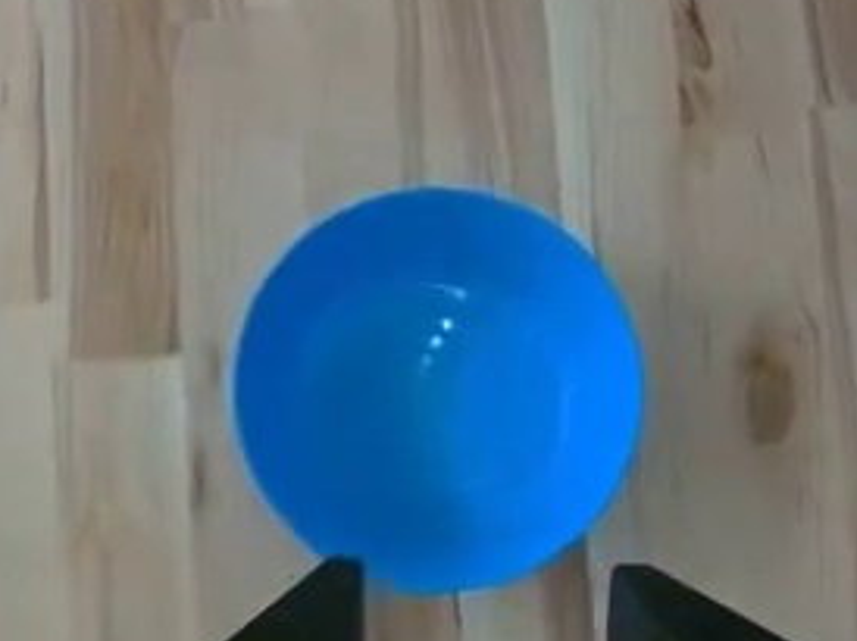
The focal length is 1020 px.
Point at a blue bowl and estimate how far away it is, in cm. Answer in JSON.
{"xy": [439, 364], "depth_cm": 34.1}
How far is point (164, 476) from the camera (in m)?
0.340
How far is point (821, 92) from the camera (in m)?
0.351
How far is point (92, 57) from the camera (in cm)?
35.1
